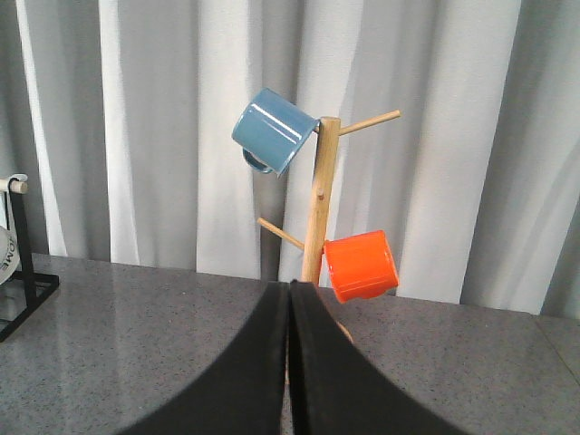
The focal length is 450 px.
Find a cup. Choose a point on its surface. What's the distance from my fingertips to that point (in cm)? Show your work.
Where the fingertips would meet: at (298, 329), depth ≈ 11.7 cm
Cup: at (273, 129), depth ≈ 44.4 cm
Ahead = object depth - fingertip depth = 44.4 - 11.7 = 32.7 cm
Right of the fingertips ≈ -1.7 cm
Down from the fingertips ≈ -10.9 cm
Straight-line distance = sqrt(ahead^2 + right^2 + down^2) = sqrt(32.7^2 + (-1.7)^2 + (-10.9)^2) = 34.5 cm
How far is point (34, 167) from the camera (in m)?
0.691
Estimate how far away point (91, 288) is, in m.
0.640
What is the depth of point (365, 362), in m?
0.076
